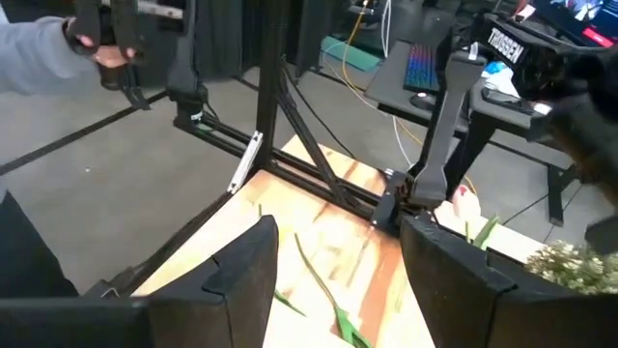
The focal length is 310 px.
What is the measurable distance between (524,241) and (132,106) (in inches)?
97.64

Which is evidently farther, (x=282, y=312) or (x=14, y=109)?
(x=14, y=109)

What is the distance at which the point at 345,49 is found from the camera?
343.1 cm

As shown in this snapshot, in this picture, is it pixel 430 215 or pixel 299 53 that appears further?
pixel 299 53

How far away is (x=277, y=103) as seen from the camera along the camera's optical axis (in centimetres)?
65.6

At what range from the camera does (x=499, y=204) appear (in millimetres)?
2135

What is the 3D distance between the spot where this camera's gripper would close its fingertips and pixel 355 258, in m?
0.564

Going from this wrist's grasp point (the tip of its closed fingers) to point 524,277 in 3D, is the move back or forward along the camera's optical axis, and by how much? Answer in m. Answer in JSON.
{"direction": "back", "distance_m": 0.045}

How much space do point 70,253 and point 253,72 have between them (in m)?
2.063

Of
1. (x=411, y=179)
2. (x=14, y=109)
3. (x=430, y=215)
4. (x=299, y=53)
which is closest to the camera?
(x=411, y=179)

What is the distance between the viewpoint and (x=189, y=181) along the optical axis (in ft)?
6.094

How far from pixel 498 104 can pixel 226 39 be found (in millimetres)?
2190

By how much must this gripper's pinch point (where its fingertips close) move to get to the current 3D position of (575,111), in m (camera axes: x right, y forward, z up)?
(0.223, 0.169, 0.075)

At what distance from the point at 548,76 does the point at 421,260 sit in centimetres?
31.7

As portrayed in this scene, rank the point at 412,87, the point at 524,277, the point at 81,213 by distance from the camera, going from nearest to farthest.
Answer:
1. the point at 524,277
2. the point at 412,87
3. the point at 81,213

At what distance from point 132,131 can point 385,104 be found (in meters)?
1.791

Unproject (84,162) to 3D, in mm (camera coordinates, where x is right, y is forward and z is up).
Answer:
(-1352, 1820, 71)

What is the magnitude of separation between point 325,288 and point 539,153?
2.910 m

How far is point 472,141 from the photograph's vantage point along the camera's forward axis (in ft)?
3.358

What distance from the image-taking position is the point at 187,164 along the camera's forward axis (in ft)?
6.410

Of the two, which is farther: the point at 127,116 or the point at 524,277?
the point at 127,116

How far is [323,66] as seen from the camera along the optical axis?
3297mm

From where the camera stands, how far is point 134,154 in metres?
1.941

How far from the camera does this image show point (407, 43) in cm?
147.4

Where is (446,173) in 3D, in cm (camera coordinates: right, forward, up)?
(48.0, 113.8, 0.5)

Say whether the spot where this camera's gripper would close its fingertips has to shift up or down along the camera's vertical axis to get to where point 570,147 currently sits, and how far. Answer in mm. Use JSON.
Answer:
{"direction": "up", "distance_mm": 44}

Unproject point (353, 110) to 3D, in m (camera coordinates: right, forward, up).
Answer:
(0.345, 2.759, 0.565)
